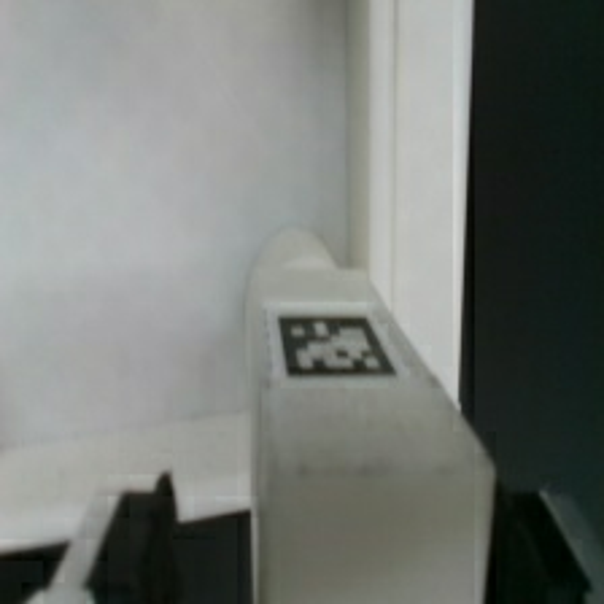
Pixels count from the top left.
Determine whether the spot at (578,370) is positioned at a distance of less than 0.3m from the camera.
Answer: yes
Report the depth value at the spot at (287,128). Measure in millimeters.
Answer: 137mm
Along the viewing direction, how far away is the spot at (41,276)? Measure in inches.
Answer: 5.2in
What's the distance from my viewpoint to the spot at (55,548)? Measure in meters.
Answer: 0.150m
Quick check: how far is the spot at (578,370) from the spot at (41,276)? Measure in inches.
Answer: 7.6in
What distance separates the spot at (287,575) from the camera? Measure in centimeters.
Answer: 5.9cm
